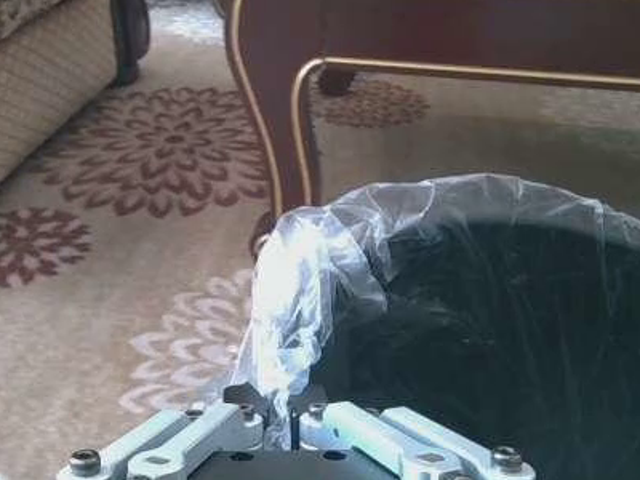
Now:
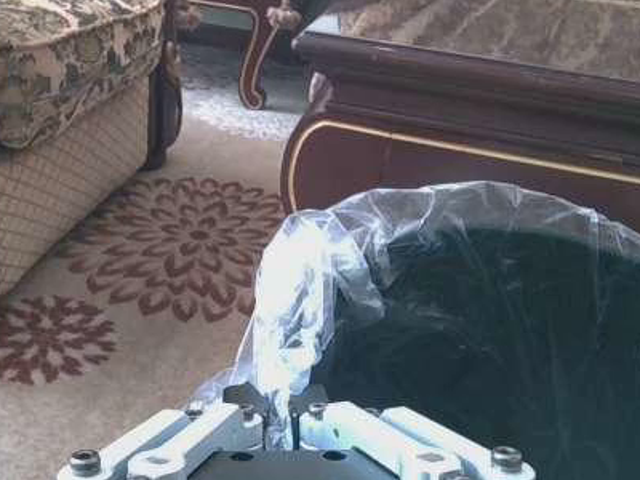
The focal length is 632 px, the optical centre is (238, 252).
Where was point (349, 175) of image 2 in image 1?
[293, 30]
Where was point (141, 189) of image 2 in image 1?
[115, 104]
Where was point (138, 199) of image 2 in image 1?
[112, 113]
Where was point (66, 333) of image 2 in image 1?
[41, 239]
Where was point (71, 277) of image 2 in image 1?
[45, 189]
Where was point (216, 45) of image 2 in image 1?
out of view
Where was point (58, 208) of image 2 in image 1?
[21, 119]
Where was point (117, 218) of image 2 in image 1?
[91, 132]
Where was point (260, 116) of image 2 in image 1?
hidden
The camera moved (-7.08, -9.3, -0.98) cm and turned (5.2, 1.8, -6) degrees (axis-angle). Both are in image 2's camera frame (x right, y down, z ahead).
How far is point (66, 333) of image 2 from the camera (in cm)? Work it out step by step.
Match in image 1: (41, 239)
Lens distortion: small
With the camera's turn undone = (41, 239) rotated by (-5.2, -1.8, 6) degrees = (18, 275)
Disparity in y = 275 - 333 = -58 px
Pixels from centre = 275 - 252 = 23 px
Depth = (focal length × move down - pixels from centre × move ahead) / disparity = (632 × (-9.3) - 23 × (-0.98)) / (-58) = (-5877.6 - (-22.54)) / (-58) = -5855.06 / (-58) = 100.9 cm
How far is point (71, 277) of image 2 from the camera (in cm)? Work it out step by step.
Match in image 1: (45, 189)
Lens distortion: small
With the camera's turn undone = (45, 189) rotated by (-5.2, -1.8, 6) degrees = (29, 225)
Disparity in y = 225 - 277 = -52 px
Pixels from centre = 225 - 252 = -27 px
Depth = (focal length × move down - pixels from centre × move ahead) / disparity = (632 × (-9.3) - (-27) × (-0.98)) / (-52) = (-5877.6 - 26.46) / (-52) = -5904.06 / (-52) = 113.5 cm
